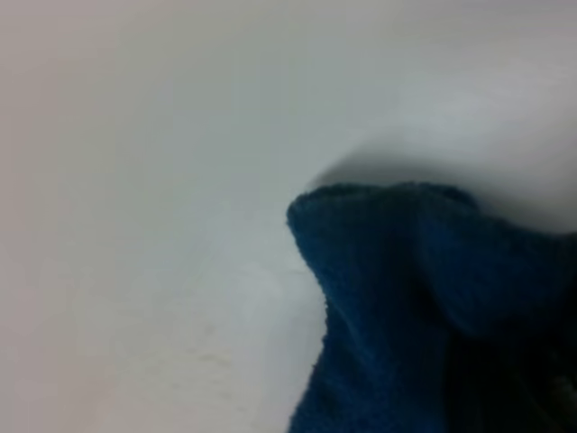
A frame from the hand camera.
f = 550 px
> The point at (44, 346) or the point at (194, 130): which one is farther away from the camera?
point at (44, 346)
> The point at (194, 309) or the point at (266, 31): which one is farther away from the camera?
point at (194, 309)
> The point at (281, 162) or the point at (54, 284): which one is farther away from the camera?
point at (54, 284)
